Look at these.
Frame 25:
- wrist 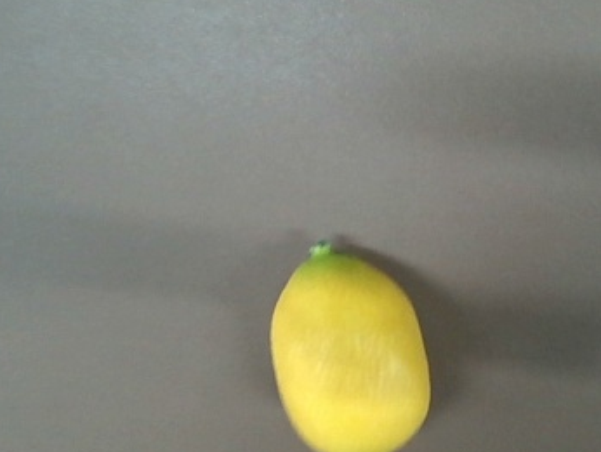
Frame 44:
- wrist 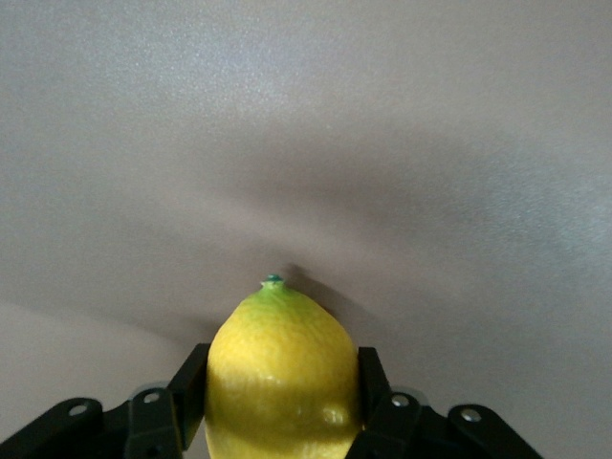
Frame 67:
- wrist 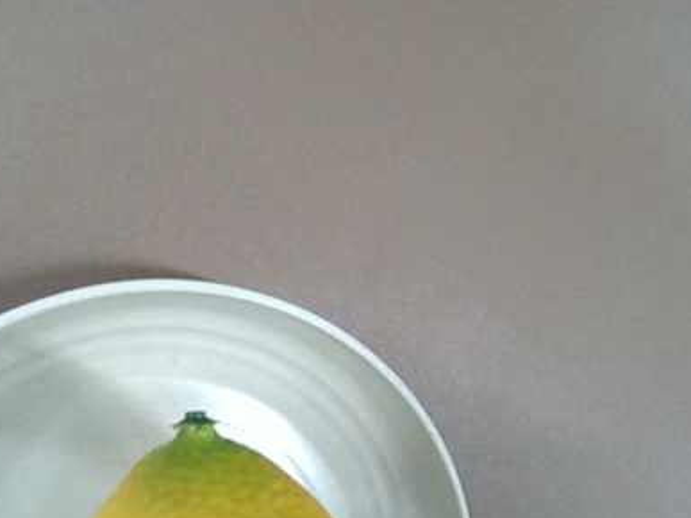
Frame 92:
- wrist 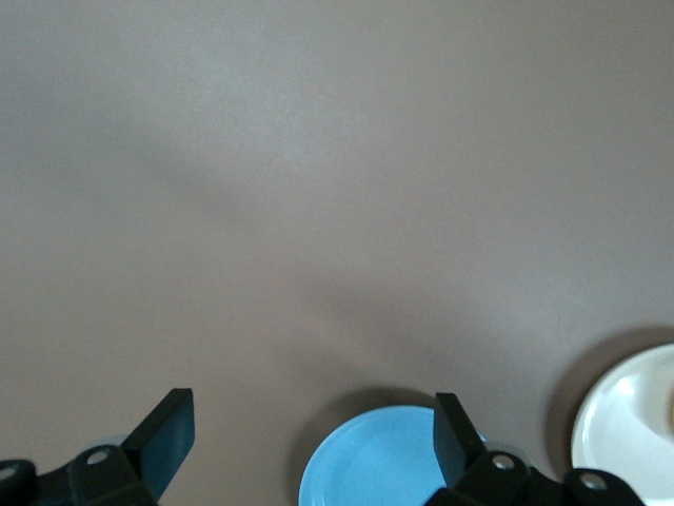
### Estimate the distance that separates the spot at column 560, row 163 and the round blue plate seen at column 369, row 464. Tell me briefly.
335 mm or so.

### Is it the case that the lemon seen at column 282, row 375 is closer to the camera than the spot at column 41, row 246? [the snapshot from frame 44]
yep

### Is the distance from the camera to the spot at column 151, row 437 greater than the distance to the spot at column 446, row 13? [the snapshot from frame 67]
nope

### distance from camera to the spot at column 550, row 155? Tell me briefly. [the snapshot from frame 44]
151 mm, roughly.

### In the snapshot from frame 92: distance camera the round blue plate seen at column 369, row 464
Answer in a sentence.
The round blue plate seen at column 369, row 464 sits about 397 mm away.

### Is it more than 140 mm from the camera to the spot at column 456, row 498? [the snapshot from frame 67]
yep

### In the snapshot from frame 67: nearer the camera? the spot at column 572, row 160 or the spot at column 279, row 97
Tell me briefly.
Should be the spot at column 279, row 97.

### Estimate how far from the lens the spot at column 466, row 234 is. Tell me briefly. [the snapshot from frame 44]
Close to 161 mm.

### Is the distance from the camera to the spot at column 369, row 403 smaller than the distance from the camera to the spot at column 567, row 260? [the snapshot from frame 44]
yep

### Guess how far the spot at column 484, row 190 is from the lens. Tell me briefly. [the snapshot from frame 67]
248 mm, roughly.

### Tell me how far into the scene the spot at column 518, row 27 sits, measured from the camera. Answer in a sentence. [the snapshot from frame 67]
The camera is 254 mm from the spot at column 518, row 27.

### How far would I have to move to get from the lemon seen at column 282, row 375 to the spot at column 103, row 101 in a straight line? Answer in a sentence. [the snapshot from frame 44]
The distance is about 128 mm.

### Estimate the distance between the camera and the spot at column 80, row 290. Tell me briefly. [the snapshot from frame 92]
389 mm or so.

